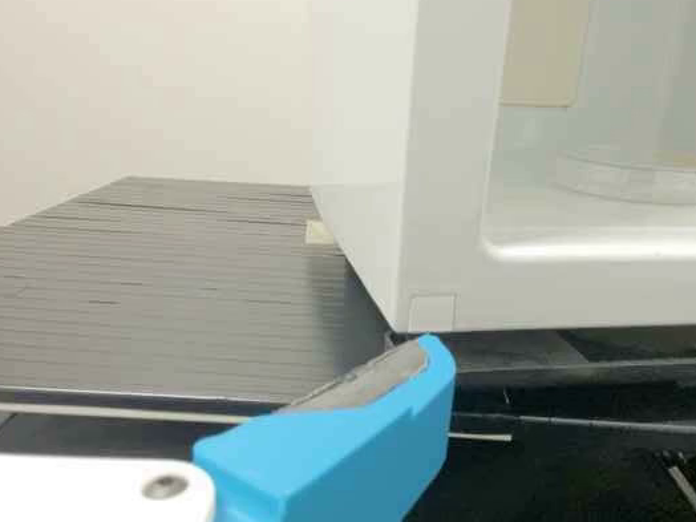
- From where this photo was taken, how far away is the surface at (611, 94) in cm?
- 49.0 centimetres
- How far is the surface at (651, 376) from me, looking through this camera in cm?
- 26.1 centimetres
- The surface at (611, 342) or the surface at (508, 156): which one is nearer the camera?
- The surface at (611, 342)
